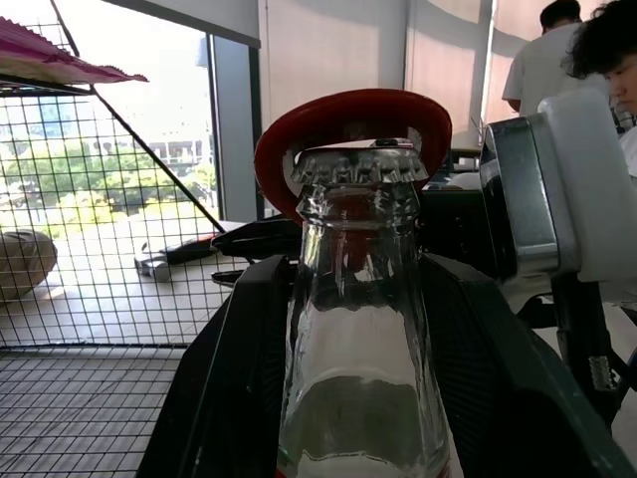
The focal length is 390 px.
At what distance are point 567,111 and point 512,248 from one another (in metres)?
0.04

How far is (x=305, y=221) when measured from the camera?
0.306 feet

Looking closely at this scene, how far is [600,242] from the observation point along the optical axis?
0.301ft

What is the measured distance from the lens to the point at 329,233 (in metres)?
0.09

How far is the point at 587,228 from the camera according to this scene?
9.3 cm

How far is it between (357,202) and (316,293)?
0.075ft

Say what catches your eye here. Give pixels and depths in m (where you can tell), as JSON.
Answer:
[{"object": "red bottle opener", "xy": [349, 116], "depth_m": 0.078}, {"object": "glass bottle", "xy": [360, 329]}, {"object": "crimped metal cap", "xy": [360, 164], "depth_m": 0.082}]

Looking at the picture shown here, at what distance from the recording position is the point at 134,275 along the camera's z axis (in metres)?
0.50

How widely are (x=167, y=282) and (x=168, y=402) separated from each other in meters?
0.44

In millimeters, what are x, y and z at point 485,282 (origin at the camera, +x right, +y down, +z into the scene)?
(33, 8, 79)

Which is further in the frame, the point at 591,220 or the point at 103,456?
the point at 103,456

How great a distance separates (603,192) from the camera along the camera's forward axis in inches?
3.60

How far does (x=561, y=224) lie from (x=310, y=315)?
65 mm

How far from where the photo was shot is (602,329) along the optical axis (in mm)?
104

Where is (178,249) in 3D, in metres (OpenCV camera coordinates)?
(-0.189, 0.011, 0.539)

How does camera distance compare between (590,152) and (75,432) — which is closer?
(590,152)

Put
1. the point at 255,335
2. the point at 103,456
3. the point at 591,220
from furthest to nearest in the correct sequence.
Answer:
the point at 103,456 → the point at 591,220 → the point at 255,335

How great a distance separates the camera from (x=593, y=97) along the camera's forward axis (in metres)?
0.10
